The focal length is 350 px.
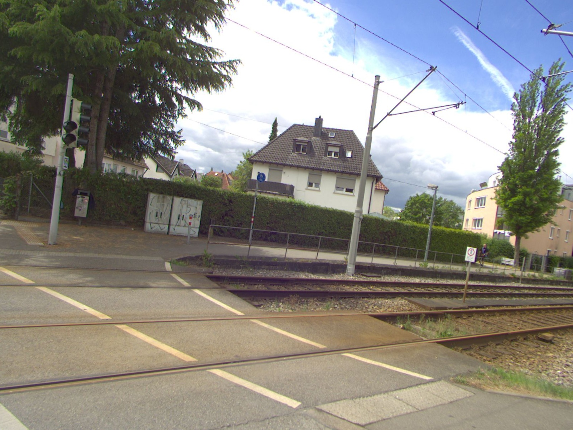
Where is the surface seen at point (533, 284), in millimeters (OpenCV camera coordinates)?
(16571, 4477, 23434)

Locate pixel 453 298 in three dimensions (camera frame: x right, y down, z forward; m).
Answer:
(5.73, 2.75, 11.94)

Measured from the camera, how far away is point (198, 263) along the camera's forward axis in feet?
32.9

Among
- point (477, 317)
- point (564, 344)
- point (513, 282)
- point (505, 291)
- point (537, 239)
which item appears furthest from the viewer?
point (537, 239)

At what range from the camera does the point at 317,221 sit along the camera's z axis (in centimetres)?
1729

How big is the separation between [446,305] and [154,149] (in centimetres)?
1205

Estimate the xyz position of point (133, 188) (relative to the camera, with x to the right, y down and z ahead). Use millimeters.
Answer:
(-5541, -913, 12865)

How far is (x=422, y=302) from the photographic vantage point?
9.57 metres

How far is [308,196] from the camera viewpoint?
106 feet

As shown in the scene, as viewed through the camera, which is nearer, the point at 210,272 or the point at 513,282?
the point at 210,272

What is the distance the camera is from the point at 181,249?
431 inches

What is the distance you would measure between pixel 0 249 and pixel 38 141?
6068 millimetres

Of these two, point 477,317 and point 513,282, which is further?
point 513,282

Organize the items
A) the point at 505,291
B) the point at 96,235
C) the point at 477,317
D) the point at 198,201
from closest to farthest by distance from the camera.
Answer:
1. the point at 477,317
2. the point at 96,235
3. the point at 198,201
4. the point at 505,291

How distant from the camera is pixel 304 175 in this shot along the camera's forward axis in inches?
1276

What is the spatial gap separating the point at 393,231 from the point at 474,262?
32.5 ft

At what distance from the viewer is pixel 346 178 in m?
31.8

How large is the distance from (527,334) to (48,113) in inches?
636

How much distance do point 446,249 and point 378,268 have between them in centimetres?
1130

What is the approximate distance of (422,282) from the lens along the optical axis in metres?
14.9

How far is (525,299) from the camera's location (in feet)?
46.1

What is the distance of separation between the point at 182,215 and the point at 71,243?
445 centimetres

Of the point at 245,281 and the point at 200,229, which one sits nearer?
the point at 245,281
